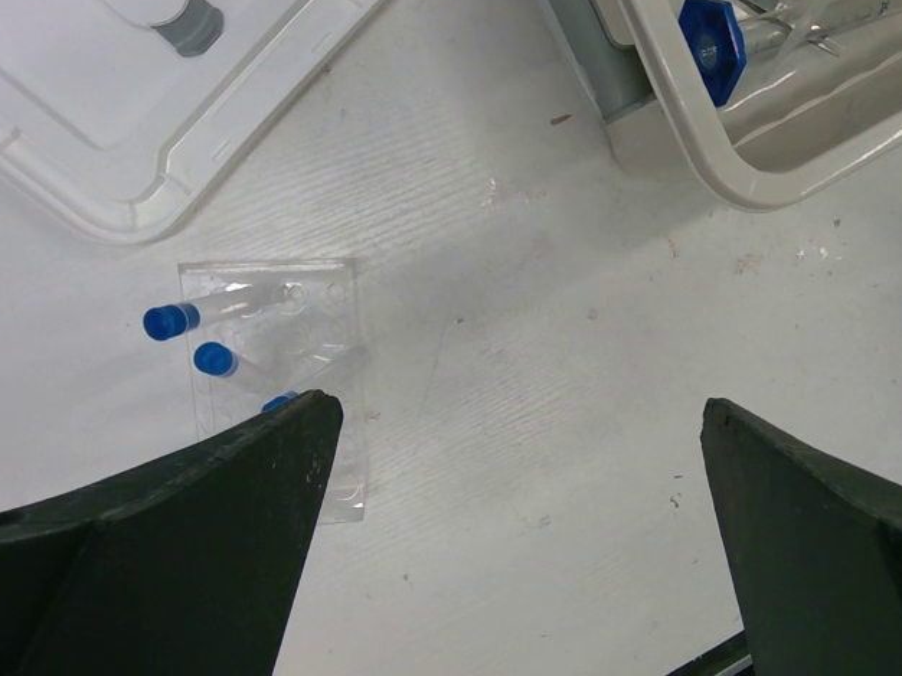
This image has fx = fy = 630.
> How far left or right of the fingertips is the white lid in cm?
Left: 20.2 centimetres.
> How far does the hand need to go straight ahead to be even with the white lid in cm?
18.4 centimetres.
